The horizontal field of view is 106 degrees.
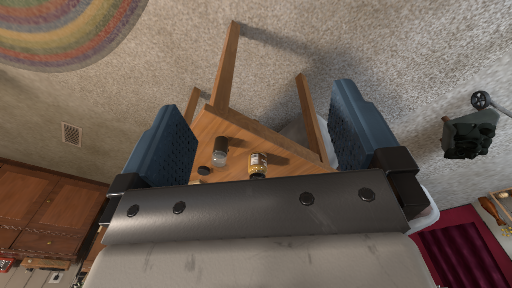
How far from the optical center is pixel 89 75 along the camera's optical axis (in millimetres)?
1244

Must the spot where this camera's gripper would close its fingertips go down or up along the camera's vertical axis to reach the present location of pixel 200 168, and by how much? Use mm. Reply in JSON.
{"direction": "down", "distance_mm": 105}

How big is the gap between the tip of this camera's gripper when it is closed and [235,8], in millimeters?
1050

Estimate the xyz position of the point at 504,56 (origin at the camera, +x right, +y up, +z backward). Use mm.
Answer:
(1435, 505, -1127)

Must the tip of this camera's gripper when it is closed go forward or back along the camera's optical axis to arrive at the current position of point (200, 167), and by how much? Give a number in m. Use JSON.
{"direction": "forward", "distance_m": 0.559}

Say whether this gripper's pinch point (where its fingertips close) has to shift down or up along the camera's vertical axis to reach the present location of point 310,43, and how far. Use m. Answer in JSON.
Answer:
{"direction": "up", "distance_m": 0.537}

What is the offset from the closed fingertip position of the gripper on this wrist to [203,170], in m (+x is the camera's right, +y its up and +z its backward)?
(-0.184, -0.112, -0.557)

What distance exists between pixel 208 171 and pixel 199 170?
0.102ft

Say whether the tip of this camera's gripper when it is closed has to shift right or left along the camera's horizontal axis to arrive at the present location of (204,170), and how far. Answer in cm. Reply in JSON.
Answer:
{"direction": "left", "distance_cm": 18.1}

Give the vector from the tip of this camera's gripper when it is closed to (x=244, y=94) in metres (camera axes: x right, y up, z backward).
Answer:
(-0.079, 0.323, -1.217)

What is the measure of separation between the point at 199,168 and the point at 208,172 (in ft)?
0.113

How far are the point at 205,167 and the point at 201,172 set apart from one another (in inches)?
1.03

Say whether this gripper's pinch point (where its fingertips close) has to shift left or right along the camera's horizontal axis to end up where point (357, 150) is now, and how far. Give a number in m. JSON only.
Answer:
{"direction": "right", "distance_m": 0.045}

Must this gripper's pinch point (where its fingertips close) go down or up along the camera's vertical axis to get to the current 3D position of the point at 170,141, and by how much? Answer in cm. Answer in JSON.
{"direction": "down", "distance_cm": 1.7}

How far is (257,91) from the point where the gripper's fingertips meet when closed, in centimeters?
124.4

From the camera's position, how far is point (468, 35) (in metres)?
1.041

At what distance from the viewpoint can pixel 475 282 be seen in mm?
2438

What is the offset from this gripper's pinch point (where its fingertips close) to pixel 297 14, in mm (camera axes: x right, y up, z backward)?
(207, 626, -842)

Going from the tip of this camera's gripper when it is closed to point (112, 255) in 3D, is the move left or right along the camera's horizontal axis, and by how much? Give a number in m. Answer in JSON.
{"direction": "left", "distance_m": 0.044}

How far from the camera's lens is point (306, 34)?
1044 mm
